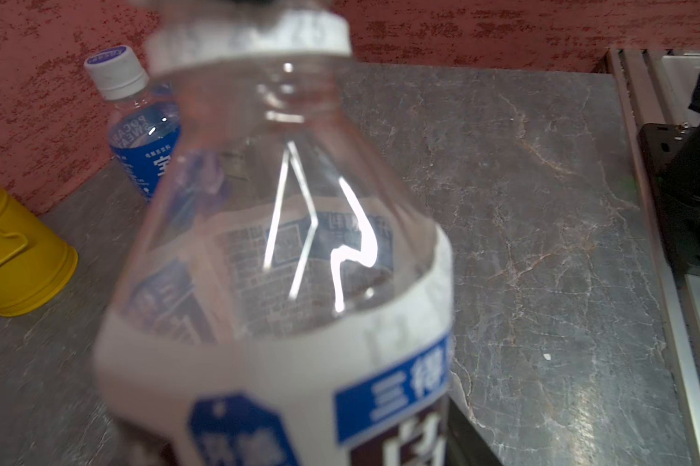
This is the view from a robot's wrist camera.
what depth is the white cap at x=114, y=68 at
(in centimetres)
19.5 centimetres.
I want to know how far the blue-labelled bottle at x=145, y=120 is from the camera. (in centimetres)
Approximately 21.6 centimetres.
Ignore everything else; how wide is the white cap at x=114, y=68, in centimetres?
Looks like 3.0 centimetres.
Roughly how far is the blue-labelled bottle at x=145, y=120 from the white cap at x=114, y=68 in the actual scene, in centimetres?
Close to 3.3 centimetres.
